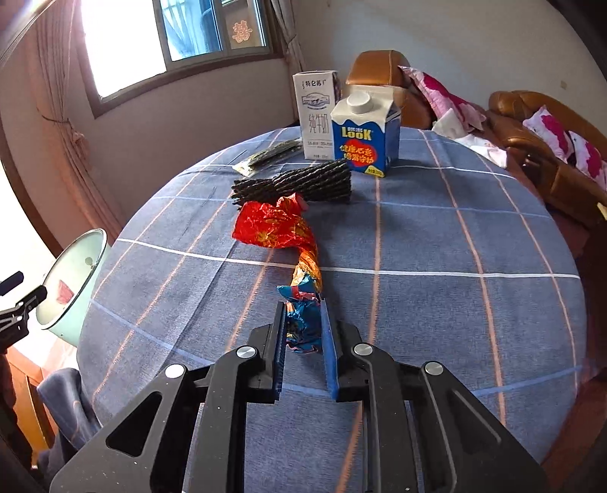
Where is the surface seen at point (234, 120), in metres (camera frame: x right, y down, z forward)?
(-0.505, -0.984, 1.555)

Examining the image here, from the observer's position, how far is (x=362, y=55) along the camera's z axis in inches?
41.66

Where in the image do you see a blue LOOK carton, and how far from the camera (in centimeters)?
(364, 132), 24.3 centimeters

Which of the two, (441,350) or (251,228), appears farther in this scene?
(251,228)

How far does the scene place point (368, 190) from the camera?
9.76 inches

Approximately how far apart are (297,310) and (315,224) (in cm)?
11.4

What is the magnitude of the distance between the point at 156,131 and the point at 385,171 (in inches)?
53.39

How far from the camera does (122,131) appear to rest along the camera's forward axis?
853 mm

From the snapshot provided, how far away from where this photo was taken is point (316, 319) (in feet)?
0.39

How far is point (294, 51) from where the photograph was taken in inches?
66.22

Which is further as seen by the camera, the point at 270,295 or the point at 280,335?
the point at 270,295

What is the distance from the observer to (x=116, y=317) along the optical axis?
0.515 feet

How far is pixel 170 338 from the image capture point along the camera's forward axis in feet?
0.48

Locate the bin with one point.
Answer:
(72, 280)

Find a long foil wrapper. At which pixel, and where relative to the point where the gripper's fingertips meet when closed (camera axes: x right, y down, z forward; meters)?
(280,231), offset (-0.016, -0.050, 0.046)

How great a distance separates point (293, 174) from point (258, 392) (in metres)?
0.20

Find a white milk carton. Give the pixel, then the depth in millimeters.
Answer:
(316, 113), 272 millimeters

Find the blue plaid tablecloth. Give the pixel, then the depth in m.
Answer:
[436, 303], 0.139 m

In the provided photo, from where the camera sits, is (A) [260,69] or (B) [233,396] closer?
(B) [233,396]

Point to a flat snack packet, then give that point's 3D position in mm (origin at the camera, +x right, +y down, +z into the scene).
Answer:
(269, 155), at (-44, -135, 320)

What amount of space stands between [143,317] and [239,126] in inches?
71.79

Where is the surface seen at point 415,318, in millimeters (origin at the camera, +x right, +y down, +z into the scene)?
(76, 46, 136)

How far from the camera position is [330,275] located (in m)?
0.17
